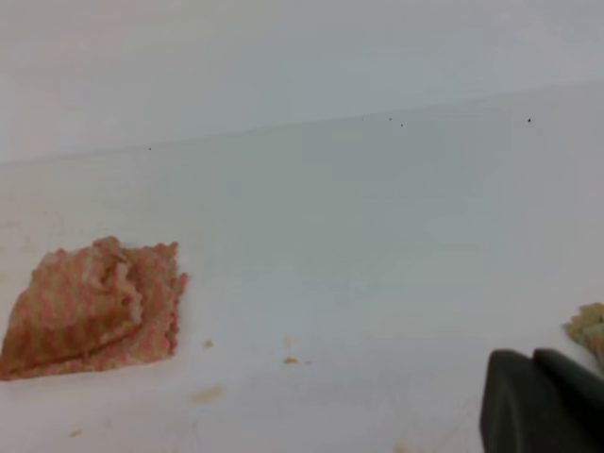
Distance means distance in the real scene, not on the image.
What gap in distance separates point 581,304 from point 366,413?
15.7 cm

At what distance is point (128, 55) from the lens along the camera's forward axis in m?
0.539

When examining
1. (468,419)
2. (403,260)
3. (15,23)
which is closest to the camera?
(468,419)

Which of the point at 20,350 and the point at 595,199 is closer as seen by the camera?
the point at 20,350

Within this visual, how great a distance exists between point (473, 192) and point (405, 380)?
0.670 ft

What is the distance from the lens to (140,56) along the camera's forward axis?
541 millimetres

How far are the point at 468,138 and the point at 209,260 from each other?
0.278 metres

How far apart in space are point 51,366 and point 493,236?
12.04 inches

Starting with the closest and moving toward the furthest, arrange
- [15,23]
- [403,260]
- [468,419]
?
1. [468,419]
2. [403,260]
3. [15,23]

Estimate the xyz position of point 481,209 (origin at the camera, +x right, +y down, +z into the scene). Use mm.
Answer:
(146, -26, 444)

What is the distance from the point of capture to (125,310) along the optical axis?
36.1 cm

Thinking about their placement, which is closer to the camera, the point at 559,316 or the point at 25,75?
the point at 559,316

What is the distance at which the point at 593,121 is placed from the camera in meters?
0.552

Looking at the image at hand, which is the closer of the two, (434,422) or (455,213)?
(434,422)

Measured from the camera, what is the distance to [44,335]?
0.349 metres

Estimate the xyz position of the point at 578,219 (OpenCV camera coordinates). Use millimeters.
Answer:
(212, -18, 427)

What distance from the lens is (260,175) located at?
20.07 inches

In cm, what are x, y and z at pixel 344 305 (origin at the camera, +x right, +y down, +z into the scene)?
(3.4, 4.0, 36.8)

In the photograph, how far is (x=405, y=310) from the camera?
1.187 feet

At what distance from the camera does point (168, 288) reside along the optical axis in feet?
1.255

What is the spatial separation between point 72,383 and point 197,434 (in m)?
0.085

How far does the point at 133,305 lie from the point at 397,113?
13.76 inches

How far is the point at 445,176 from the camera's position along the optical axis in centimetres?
48.6
